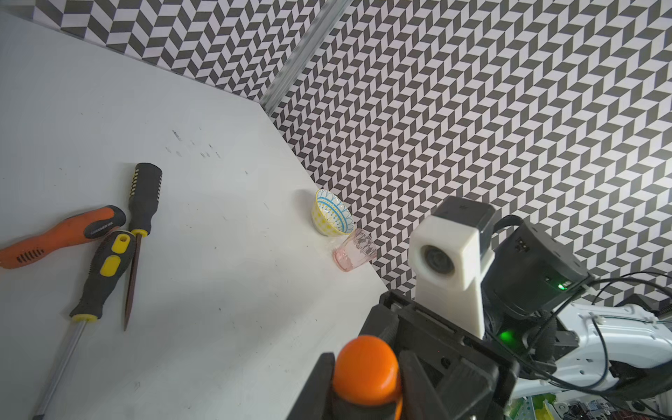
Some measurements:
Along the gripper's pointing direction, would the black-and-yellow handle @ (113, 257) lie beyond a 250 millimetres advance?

no

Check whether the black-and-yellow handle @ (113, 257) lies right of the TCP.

no

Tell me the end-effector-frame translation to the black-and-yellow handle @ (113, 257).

230 millimetres left, 40 millimetres down, 124 millimetres forward

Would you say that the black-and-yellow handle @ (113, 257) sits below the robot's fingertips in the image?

no

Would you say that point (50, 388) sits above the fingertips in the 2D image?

no

